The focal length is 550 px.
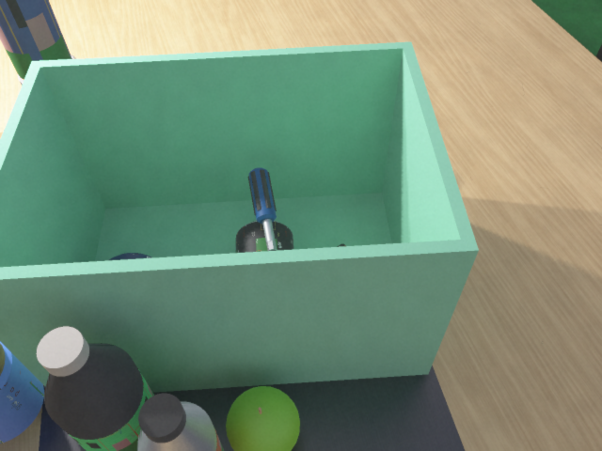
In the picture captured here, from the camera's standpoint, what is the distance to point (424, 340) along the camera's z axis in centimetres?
50.3

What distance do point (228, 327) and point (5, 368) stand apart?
0.208m

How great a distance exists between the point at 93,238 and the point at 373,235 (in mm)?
339

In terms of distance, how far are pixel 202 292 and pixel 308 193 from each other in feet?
1.050

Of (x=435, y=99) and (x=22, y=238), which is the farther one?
(x=435, y=99)

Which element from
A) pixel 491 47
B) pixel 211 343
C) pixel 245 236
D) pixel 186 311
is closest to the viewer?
pixel 186 311

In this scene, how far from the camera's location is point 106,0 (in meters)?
1.036

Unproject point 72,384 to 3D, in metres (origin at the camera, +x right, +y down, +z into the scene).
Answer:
(-0.155, 0.109, 0.373)

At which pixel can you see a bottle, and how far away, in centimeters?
(92, 391), 38.1 centimeters

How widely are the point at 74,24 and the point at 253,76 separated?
593 millimetres

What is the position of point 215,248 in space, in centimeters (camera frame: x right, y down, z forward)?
(-10.4, 2.8, 66.6)

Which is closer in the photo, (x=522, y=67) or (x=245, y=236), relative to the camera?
(x=245, y=236)

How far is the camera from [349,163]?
0.670 meters

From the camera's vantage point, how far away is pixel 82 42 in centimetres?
95.1

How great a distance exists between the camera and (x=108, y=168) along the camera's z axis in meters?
0.653

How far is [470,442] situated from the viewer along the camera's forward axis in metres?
0.526

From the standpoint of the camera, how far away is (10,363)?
0.494 meters

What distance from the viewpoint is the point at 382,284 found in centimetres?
42.1
